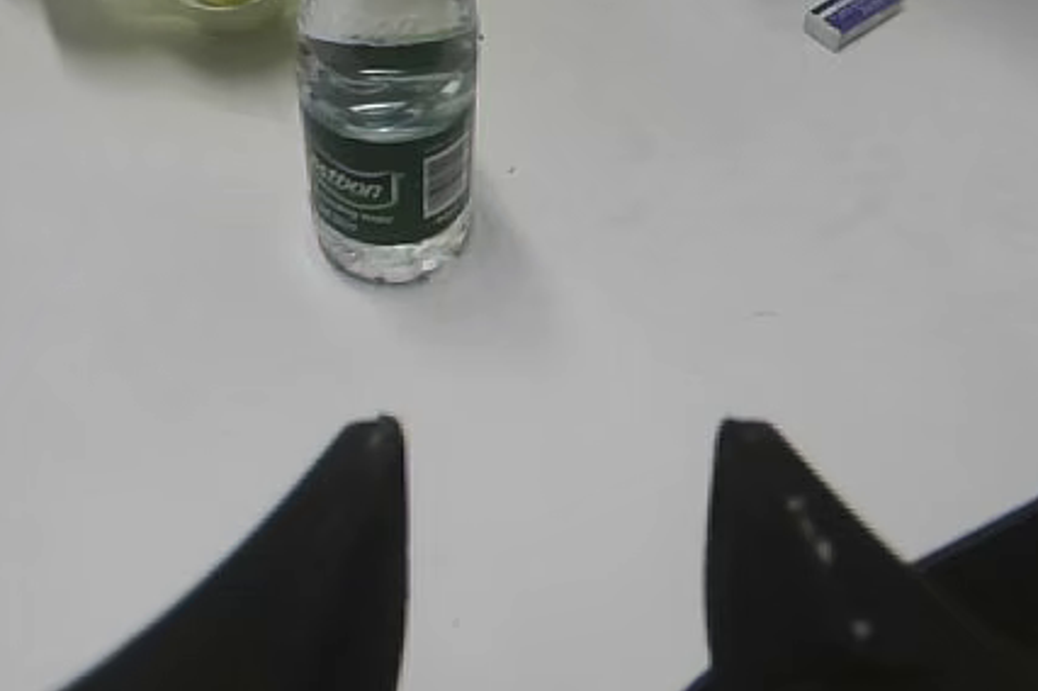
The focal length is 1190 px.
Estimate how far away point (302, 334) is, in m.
0.41
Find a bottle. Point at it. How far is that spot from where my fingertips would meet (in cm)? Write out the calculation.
Where the fingertips would meet: at (558, 535), depth ~ 12.0 cm
Bottle: at (387, 20), depth ~ 34.6 cm
Ahead = object depth - fingertip depth = 34.6 - 12.0 = 22.6 cm
Right of the fingertips ~ -4.4 cm
Down from the fingertips ~ -8.2 cm
Total distance = sqrt(ahead**2 + right**2 + down**2) = sqrt(22.6**2 + (-4.4)**2 + (-8.2)**2) = 24.4 cm
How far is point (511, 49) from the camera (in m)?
0.52
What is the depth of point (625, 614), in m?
0.35
